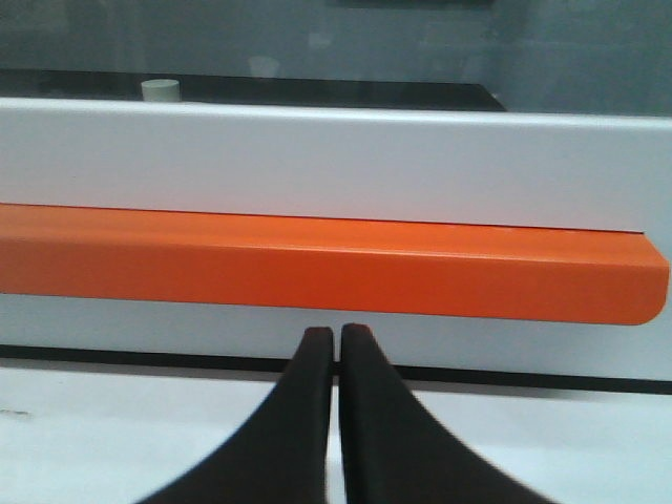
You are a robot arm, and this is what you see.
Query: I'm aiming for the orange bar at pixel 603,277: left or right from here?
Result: right
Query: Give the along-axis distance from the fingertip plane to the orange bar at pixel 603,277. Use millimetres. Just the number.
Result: 59
